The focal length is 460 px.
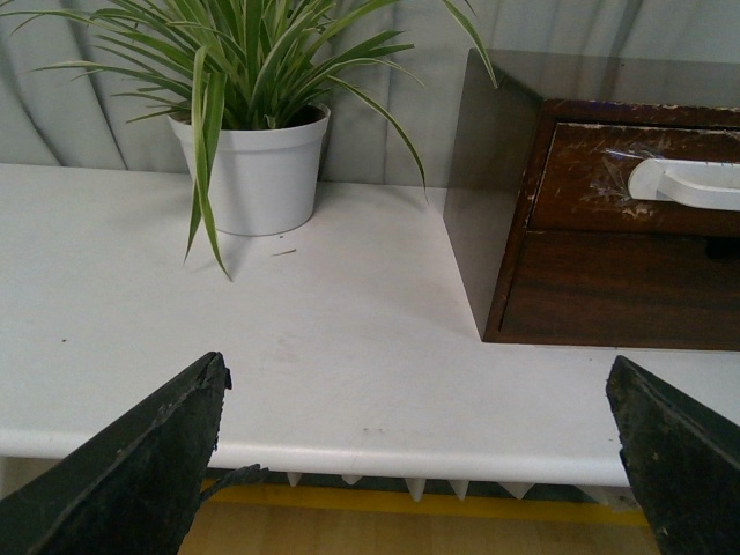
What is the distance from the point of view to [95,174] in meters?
0.684

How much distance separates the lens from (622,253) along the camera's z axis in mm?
352

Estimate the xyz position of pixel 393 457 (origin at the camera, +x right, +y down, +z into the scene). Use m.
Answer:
(0.016, 0.117, 0.310)

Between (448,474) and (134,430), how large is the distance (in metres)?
0.277

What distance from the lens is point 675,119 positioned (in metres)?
0.300

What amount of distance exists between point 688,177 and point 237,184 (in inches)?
16.16

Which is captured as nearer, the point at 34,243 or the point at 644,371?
the point at 644,371

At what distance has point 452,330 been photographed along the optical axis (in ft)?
1.392

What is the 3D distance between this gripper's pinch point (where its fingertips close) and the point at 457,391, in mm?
274

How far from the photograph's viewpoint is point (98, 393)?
13.37 inches

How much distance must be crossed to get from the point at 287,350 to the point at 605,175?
0.277 meters

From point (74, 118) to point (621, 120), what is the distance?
69.7cm

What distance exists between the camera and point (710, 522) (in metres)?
0.073

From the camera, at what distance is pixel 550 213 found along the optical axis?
1.103 feet

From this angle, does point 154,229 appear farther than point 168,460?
Yes

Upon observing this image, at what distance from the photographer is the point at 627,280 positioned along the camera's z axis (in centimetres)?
36.5

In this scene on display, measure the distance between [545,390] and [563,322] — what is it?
0.063m

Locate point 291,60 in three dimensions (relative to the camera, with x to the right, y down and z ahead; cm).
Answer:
(-8.6, -24.5, 50.4)

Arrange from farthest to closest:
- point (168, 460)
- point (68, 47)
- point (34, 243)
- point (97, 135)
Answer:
point (97, 135) → point (68, 47) → point (34, 243) → point (168, 460)

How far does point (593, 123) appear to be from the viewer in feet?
0.986

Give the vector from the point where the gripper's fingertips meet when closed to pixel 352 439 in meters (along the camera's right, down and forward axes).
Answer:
(-0.023, 0.089, 0.216)

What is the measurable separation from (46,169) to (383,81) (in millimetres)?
518

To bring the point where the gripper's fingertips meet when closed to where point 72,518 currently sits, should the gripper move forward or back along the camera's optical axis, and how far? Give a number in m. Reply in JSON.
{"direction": "back", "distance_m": 0.045}

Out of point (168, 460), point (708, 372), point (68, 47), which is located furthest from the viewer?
point (68, 47)

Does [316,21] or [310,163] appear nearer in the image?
[316,21]

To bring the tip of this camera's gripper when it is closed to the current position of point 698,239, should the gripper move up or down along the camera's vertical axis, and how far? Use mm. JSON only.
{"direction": "up", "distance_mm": 52}

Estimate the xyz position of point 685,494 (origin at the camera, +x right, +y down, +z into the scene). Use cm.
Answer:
(5.4, 3.6, 7.8)
